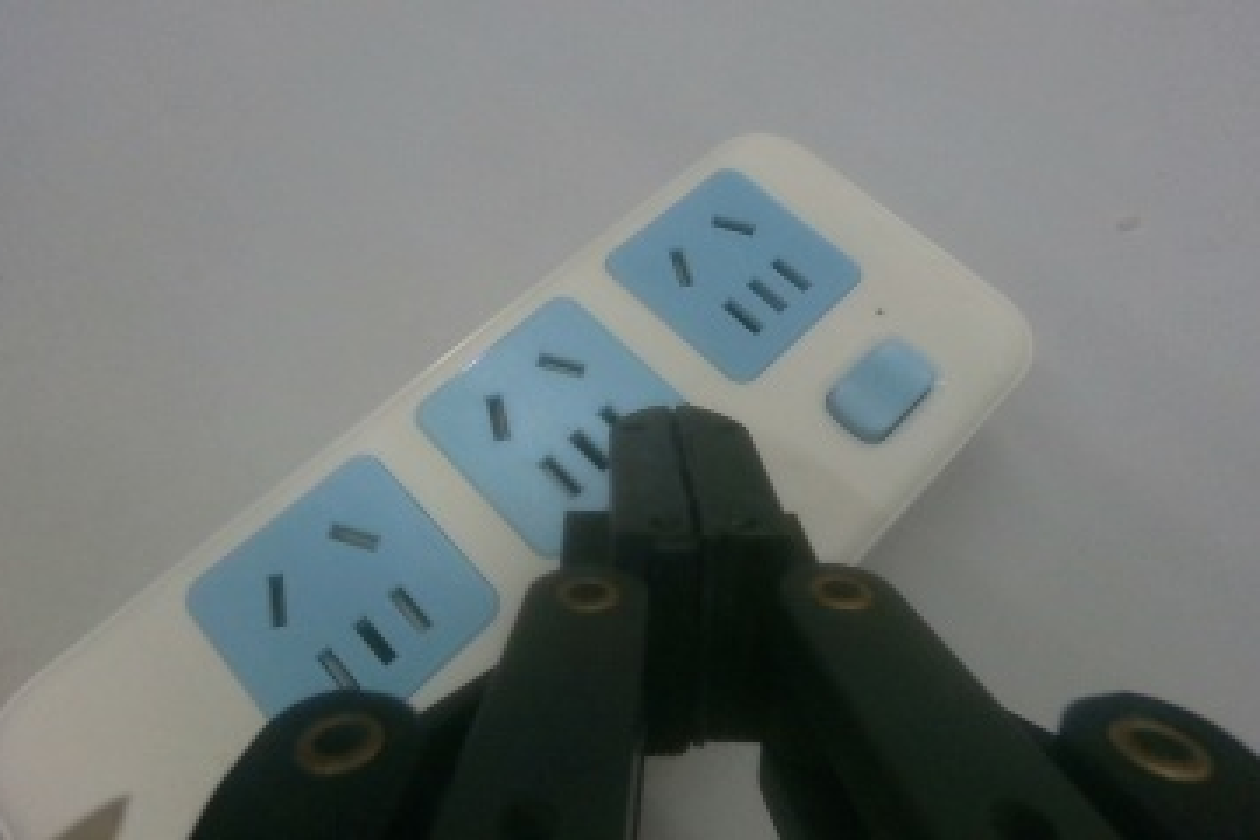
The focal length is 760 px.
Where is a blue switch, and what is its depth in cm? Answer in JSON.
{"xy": [880, 386], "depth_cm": 12.5}
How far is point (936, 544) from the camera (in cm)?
14.6
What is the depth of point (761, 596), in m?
0.077
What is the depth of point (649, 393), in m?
0.125
